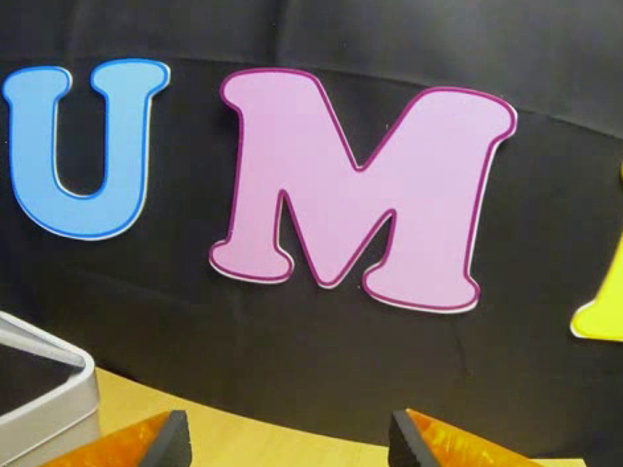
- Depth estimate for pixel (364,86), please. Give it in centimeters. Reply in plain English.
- From the lens, pixel (364,86) is about 47.1 cm away.
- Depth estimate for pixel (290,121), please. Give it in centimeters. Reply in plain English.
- From the lens, pixel (290,121) is about 49.0 cm away.
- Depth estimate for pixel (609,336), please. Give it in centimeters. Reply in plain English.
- From the lens, pixel (609,336) is about 49.2 cm away.
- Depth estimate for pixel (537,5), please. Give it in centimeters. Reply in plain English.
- From the lens, pixel (537,5) is about 41.5 cm away.
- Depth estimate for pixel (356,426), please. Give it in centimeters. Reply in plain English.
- From the lens, pixel (356,426) is about 63.5 cm away.
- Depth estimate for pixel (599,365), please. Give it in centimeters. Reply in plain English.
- From the lens, pixel (599,365) is about 51.0 cm away.
